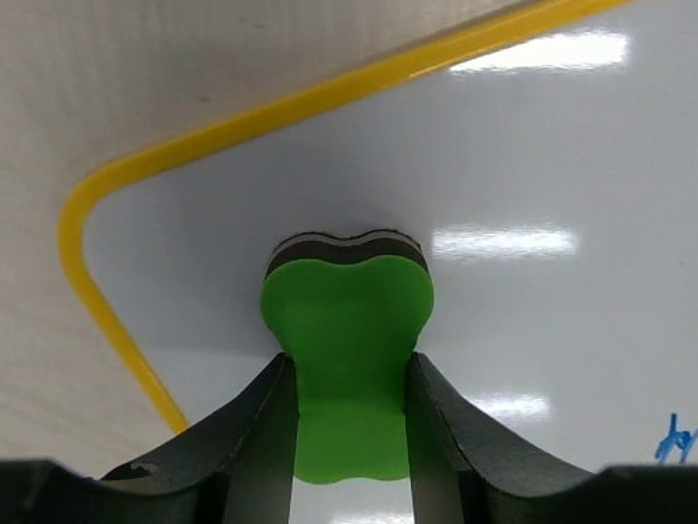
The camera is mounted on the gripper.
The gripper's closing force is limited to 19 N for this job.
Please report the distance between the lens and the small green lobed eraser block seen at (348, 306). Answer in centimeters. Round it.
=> Its depth is about 12 cm.
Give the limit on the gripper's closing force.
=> 19 N
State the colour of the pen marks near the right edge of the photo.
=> Blue
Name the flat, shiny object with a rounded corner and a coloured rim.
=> A whiteboard
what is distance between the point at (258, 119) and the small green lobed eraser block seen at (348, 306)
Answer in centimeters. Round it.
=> It comes to 5 cm.
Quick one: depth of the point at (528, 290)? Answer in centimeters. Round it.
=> Its depth is about 14 cm.
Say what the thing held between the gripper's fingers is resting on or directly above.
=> It is on or just above the whiteboard.
